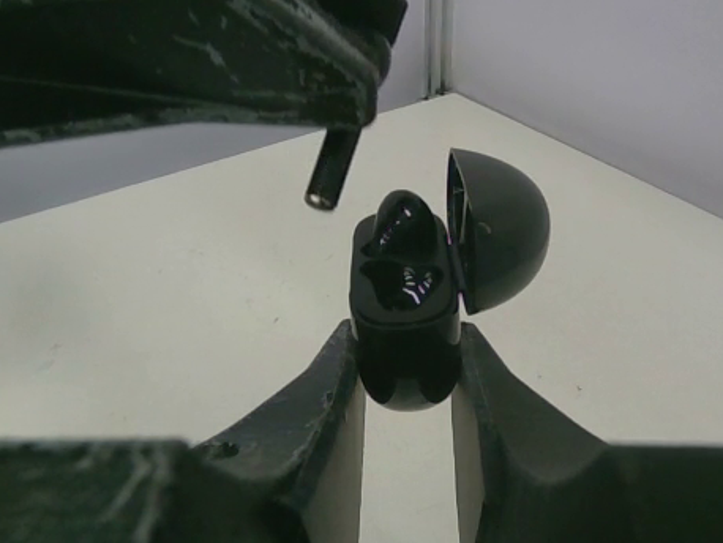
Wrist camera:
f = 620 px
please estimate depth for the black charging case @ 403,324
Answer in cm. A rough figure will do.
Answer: 11 cm.
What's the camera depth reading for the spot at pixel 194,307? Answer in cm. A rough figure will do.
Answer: 51 cm.
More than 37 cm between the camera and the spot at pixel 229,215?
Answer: Yes.
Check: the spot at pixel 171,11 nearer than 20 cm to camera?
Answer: Yes.
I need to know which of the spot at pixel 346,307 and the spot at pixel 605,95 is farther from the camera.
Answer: The spot at pixel 605,95.
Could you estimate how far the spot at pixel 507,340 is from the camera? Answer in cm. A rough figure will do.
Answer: 46 cm.
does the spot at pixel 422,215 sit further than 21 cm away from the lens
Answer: No.
